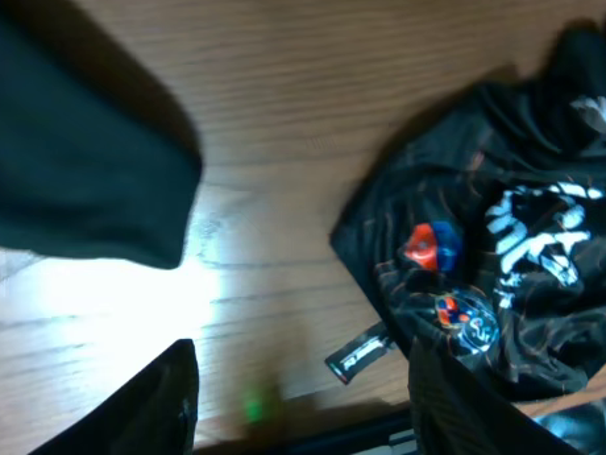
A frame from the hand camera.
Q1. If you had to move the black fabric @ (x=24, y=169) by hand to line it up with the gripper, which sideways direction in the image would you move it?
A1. Right.

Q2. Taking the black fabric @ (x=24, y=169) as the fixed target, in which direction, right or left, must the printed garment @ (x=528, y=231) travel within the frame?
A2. Left.

